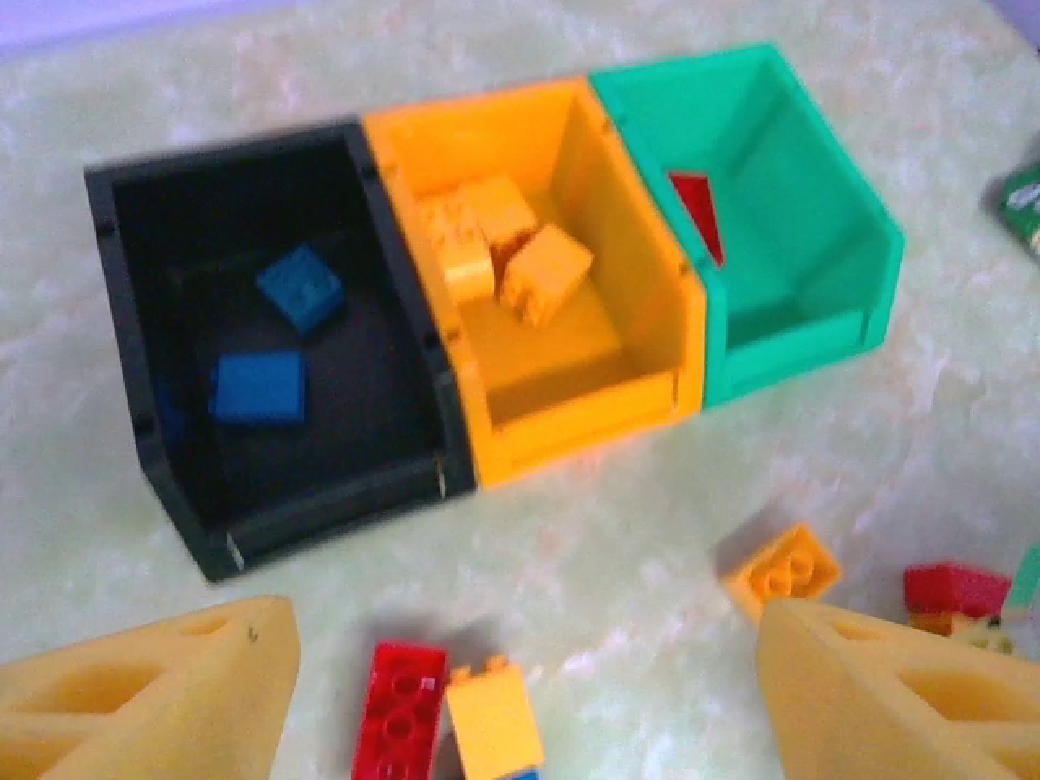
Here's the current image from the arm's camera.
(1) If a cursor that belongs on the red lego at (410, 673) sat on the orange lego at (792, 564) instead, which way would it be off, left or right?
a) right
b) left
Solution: a)
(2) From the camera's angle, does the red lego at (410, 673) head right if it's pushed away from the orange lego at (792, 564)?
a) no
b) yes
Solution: a)
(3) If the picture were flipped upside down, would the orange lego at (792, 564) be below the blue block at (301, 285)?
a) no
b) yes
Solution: a)
